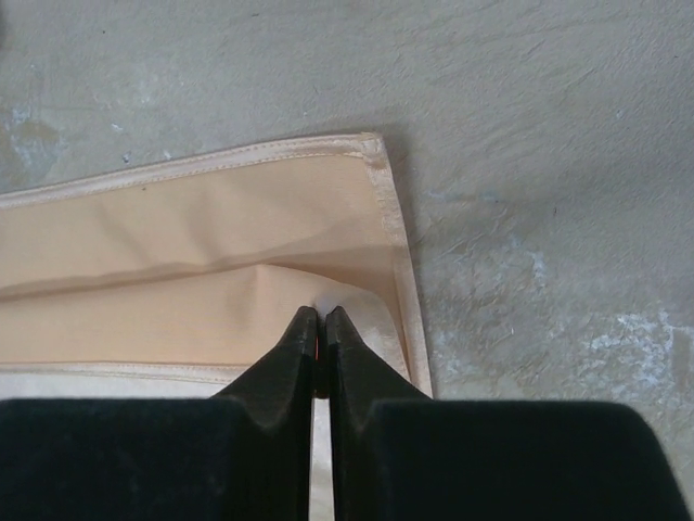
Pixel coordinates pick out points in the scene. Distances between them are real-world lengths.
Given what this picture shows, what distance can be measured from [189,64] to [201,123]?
0.071 ft

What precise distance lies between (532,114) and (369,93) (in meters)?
0.054

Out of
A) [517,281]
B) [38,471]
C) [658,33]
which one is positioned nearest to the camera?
[38,471]

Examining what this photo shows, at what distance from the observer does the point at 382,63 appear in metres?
0.161

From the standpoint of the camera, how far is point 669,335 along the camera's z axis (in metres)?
0.163

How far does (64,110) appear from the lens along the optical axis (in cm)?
19.5

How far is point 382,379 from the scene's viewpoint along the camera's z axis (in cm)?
8.8

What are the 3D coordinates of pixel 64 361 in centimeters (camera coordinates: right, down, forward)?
(-14.5, 5.2, 23.3)

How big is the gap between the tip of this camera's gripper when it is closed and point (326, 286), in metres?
0.035

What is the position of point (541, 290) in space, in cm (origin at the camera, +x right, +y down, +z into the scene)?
(6.9, 1.1, 16.9)

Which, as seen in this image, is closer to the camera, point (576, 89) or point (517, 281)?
point (576, 89)

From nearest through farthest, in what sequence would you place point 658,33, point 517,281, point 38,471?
point 38,471, point 658,33, point 517,281

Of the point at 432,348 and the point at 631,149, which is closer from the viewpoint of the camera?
the point at 631,149

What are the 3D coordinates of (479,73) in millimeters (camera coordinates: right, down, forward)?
(43, -60, 155)

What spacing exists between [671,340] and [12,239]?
281 mm

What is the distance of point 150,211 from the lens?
197 millimetres

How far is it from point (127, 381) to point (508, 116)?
0.670ft

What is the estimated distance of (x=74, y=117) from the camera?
195 mm

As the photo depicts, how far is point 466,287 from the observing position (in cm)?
17.5

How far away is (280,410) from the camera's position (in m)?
0.070

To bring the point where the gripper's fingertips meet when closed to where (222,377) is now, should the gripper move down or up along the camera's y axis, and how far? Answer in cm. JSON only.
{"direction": "down", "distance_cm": 3.4}

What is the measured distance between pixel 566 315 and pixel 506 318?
0.020m

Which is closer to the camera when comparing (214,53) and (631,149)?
(631,149)

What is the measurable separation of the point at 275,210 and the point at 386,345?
0.223ft

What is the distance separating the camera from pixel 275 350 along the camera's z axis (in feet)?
0.344

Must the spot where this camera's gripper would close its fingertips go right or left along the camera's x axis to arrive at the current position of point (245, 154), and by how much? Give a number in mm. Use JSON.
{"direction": "left", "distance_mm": 31}

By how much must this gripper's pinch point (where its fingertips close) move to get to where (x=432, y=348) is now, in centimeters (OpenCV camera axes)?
(4.1, 1.7, 3.6)
